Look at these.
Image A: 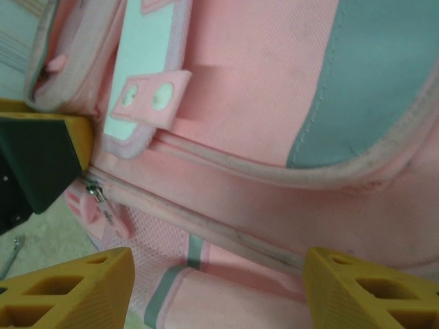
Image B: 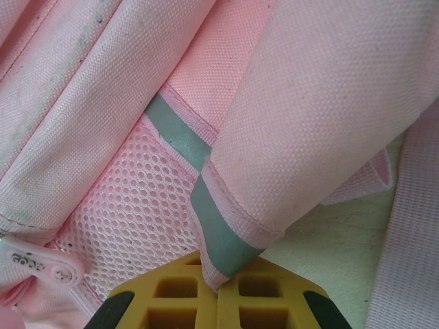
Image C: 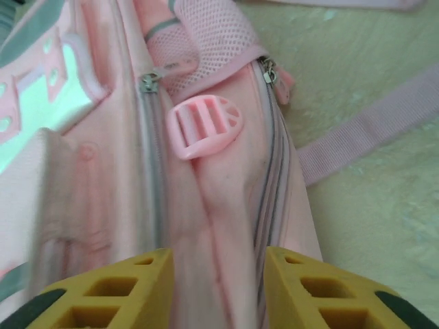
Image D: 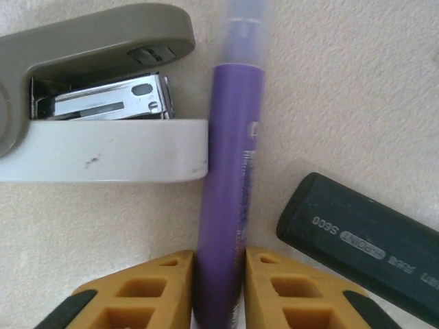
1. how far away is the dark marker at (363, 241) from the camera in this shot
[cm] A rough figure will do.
8 centimetres
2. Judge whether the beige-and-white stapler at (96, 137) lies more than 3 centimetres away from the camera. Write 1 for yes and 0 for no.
1
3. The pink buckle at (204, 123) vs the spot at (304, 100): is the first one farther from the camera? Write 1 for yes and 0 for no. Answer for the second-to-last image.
0
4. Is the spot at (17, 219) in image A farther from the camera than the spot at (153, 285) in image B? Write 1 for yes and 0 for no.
1
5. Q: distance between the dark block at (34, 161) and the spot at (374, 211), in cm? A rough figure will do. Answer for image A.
15 centimetres
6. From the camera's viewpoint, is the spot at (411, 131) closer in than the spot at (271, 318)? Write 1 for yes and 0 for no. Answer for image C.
0
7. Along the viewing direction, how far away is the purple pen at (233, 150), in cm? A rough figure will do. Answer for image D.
7 centimetres
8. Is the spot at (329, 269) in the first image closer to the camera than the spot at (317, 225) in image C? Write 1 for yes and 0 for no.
1
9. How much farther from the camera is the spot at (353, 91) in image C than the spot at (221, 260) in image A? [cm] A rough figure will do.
5 centimetres
